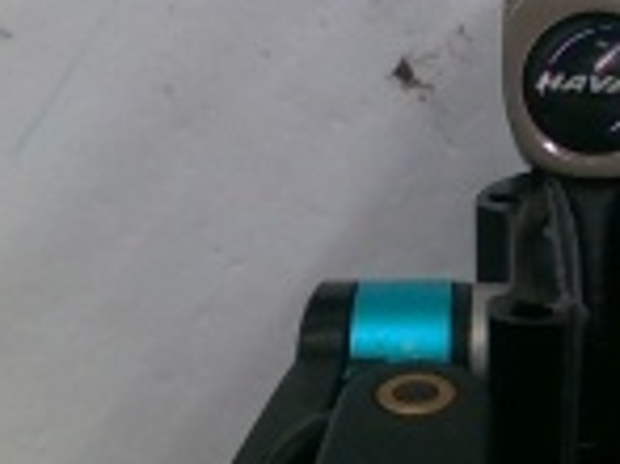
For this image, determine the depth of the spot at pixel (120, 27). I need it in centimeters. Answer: 13.6cm
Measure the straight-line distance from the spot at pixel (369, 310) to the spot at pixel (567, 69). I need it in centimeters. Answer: 2.9cm
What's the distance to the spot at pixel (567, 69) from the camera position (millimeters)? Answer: 82mm
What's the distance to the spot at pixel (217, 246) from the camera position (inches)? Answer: 5.3in
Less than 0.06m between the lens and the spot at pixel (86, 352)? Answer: No
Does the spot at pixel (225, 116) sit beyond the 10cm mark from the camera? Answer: Yes
